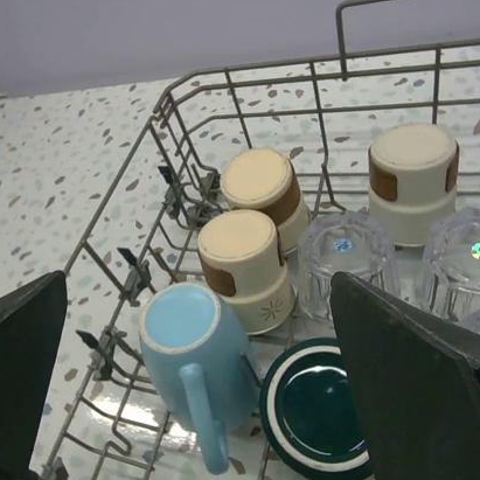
Q: which one's closer to the fingertips, the handle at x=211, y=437 or the dish rack at x=331, y=190?
A: the handle
Q: Up or down in the image: which way must the dish rack at x=331, y=190 move to reach the light blue mug?
A: down
Q: Toward the light blue mug: must the dish rack at x=331, y=190 shift left or right in the frame?
A: left
